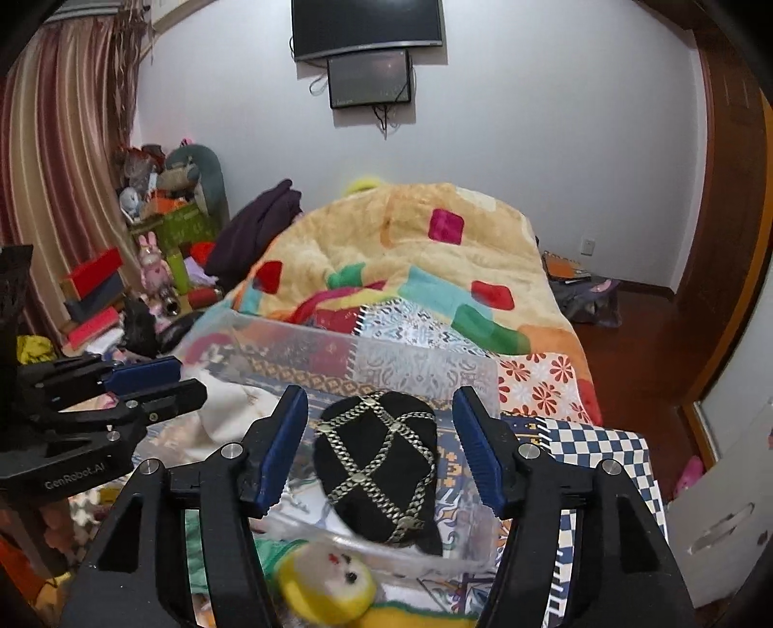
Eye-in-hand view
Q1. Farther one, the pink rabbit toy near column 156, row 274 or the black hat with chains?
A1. The farther one is the pink rabbit toy.

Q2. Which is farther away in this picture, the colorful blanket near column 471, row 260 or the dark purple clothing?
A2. The dark purple clothing.

